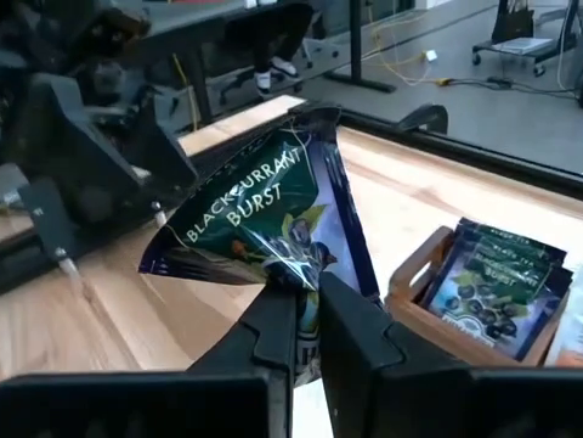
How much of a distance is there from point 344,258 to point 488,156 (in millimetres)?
408

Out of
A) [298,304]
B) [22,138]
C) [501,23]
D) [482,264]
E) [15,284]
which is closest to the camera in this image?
[298,304]

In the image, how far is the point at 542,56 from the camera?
2.959 metres

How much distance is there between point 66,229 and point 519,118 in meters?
2.688

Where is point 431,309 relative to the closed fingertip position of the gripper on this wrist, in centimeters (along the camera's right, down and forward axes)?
(8.7, 4.1, 15.3)

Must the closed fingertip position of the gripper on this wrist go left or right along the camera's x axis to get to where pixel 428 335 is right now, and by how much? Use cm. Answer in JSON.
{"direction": "right", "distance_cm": 7.8}

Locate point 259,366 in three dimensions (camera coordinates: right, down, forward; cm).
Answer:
(-0.5, 2.2, 5.8)

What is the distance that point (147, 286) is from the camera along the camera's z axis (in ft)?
1.190

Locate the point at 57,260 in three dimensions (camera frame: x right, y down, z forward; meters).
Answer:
(-0.229, 0.041, 0.373)

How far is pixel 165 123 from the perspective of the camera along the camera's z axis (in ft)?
0.991

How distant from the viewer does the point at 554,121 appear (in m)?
2.392

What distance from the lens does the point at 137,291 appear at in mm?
360

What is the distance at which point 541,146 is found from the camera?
85.39 inches

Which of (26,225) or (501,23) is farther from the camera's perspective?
(501,23)

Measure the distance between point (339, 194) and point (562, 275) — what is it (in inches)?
7.87

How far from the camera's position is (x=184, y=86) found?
2.705 m

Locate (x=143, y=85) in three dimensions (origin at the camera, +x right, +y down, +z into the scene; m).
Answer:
(-0.117, -0.105, 0.305)

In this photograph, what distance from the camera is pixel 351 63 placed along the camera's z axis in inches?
127.24

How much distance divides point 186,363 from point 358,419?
254 mm

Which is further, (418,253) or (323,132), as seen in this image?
(418,253)

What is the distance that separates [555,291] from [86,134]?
284 mm

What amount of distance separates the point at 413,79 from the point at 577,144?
1.355 meters

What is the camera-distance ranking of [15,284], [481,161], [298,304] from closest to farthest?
[298,304], [15,284], [481,161]

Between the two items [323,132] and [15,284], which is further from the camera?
[15,284]

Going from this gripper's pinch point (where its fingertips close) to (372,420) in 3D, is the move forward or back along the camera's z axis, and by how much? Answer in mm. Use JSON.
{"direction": "back", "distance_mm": 49}

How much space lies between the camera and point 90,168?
0.224m

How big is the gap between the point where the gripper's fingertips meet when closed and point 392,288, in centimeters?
15.9
